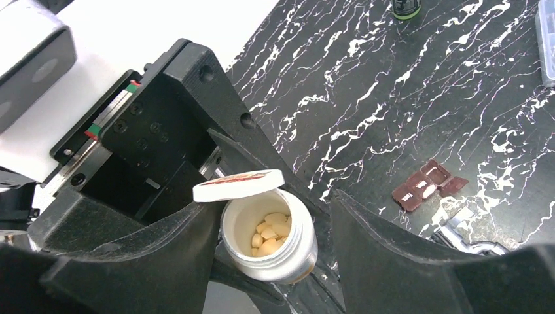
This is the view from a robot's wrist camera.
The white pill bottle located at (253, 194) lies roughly 3cm from the fingertips.
